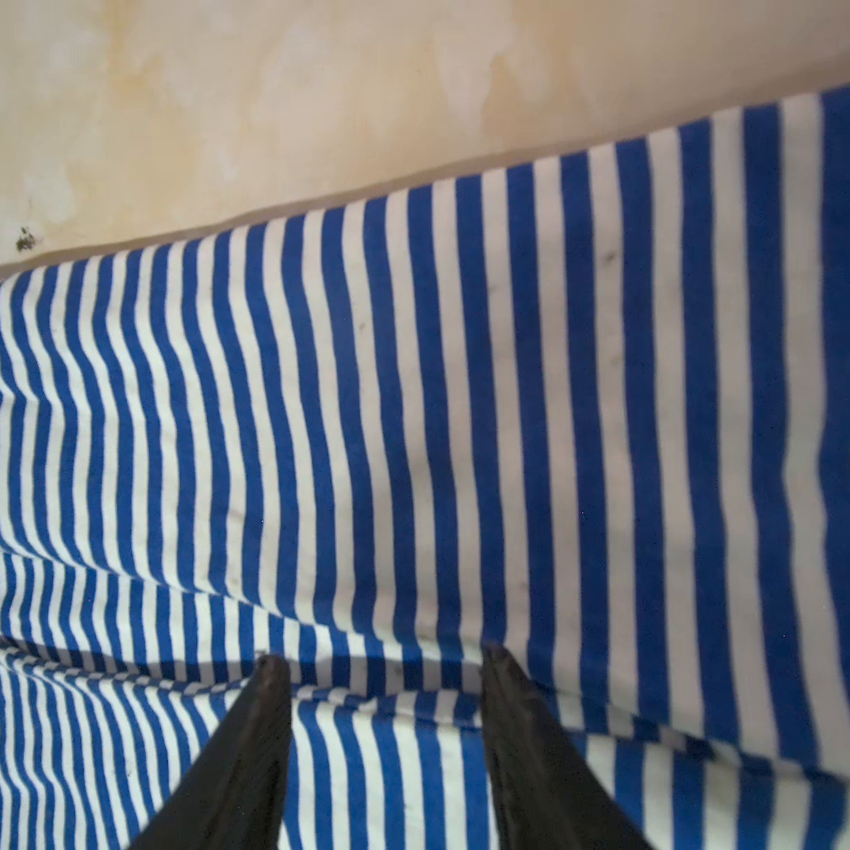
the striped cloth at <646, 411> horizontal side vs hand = right
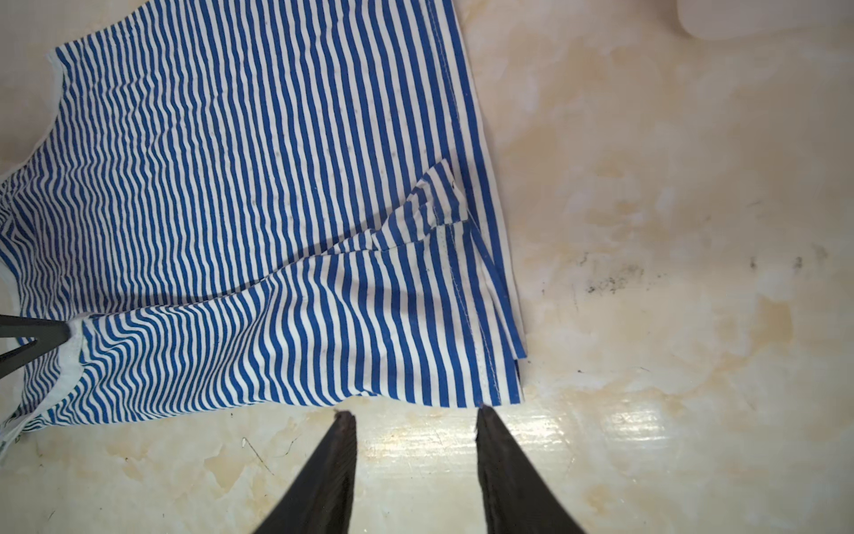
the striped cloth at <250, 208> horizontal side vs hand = left
